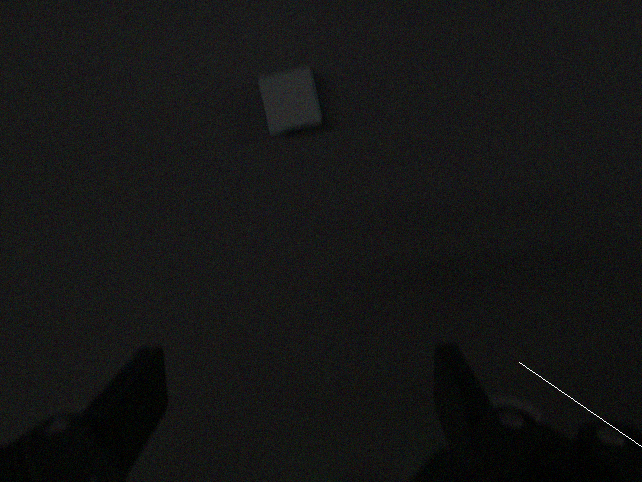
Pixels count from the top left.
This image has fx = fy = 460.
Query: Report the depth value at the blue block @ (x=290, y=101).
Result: 51.0 centimetres
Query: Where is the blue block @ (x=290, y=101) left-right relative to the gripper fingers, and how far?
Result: 3.5 centimetres to the left
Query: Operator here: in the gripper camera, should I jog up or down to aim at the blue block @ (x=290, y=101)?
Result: up
